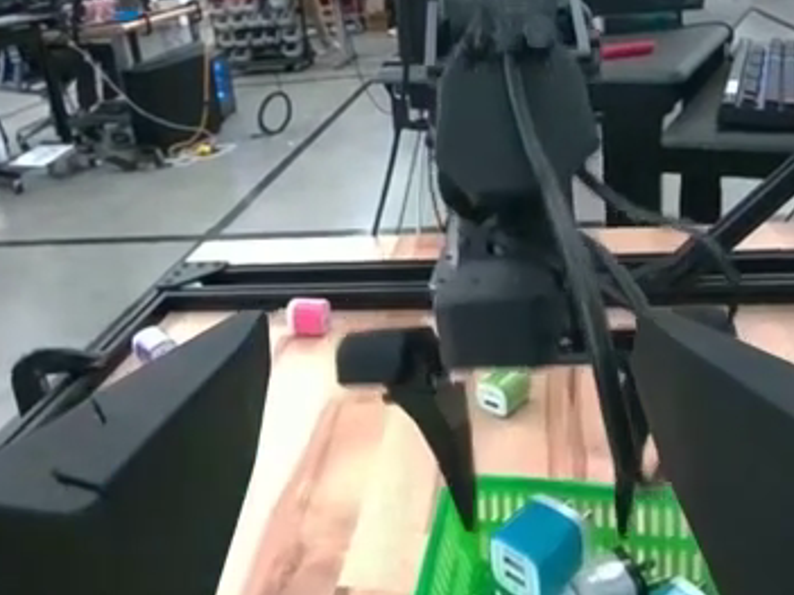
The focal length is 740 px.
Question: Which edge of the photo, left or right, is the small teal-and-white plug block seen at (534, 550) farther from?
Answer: left

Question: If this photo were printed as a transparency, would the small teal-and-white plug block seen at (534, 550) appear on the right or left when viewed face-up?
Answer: right

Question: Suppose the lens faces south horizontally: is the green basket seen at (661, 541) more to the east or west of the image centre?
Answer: west

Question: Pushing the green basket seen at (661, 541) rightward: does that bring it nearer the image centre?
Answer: no

